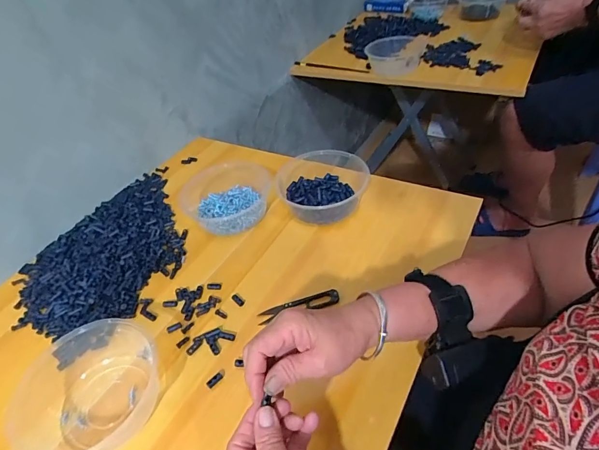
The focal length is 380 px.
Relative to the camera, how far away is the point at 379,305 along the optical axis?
334 millimetres

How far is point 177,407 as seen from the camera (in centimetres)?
39.8

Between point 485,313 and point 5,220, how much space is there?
2.072 ft

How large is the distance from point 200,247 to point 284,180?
0.179 meters

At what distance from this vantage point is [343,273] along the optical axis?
0.494m

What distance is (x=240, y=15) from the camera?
76.6 cm

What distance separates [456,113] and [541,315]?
43.98 inches

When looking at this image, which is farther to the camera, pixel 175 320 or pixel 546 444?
pixel 175 320

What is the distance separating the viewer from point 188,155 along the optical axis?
2.398ft

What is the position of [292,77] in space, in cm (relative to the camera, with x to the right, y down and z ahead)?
(-1.9, -38.0, 97.4)

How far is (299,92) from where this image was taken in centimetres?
102.2

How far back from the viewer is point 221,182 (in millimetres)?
625

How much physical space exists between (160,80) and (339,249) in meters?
0.450

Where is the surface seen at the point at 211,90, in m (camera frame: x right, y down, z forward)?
(-0.183, -0.280, 0.786)

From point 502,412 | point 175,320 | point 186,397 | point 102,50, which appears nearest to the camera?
point 502,412

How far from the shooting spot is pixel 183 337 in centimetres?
45.3

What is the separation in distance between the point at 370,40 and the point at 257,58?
281 millimetres

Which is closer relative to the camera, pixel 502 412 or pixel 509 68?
pixel 502 412

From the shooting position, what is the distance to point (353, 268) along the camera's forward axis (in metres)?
0.495

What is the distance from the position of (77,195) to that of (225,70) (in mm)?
389

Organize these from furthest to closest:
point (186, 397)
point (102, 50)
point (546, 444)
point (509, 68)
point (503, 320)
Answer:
point (509, 68) > point (102, 50) > point (186, 397) > point (503, 320) > point (546, 444)

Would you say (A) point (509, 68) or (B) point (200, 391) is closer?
(B) point (200, 391)

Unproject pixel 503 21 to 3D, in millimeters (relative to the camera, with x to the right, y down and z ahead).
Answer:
(487, -486, 902)
